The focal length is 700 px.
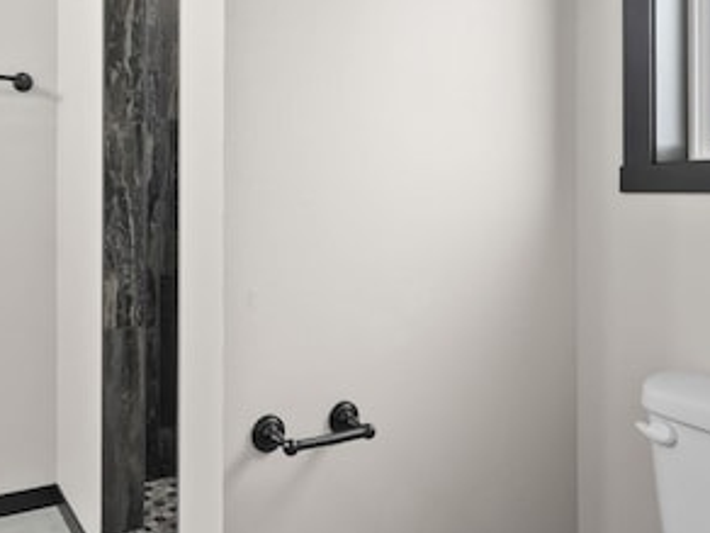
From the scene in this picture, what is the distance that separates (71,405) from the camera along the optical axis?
222 centimetres

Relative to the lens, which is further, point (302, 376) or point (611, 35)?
point (611, 35)

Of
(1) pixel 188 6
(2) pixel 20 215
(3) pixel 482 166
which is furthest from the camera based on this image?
(2) pixel 20 215

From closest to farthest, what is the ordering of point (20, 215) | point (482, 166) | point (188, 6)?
point (188, 6), point (482, 166), point (20, 215)

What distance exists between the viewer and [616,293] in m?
1.75

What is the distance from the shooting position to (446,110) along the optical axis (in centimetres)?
153

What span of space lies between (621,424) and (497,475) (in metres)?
0.31

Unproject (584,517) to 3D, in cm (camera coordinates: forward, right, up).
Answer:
(187, 52, -59)

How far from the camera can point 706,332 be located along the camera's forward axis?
5.21ft

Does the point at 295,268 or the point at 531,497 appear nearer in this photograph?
the point at 295,268

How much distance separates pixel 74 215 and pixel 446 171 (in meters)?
1.24

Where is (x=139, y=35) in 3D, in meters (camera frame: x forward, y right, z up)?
(1.91, -0.63, 0.68)

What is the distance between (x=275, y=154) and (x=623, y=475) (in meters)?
1.10

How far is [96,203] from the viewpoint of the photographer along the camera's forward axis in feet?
6.35

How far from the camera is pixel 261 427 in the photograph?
1.29 meters

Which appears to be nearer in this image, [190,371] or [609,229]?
[190,371]

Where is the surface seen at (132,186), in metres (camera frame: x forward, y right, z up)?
(1.92, -0.65, 0.23)

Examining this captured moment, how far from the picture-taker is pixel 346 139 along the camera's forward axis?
1.37m

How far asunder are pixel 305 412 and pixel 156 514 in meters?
1.16

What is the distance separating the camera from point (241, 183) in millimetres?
1242

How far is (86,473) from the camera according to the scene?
6.89ft

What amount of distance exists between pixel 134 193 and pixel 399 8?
3.07 feet

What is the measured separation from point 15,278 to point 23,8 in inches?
36.6
